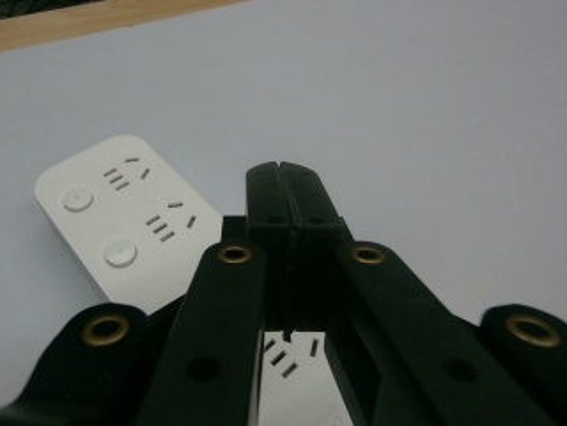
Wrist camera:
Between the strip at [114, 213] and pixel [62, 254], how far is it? 4.8 cm
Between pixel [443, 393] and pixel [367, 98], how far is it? 30.1 cm
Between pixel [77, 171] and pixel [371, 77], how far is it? 25.4 cm
